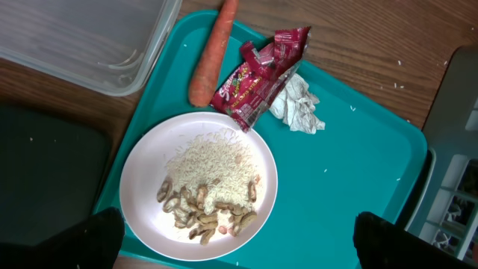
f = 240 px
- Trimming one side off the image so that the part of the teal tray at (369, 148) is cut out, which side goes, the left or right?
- Right.
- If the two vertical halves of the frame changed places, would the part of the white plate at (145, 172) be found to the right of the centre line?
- Yes.
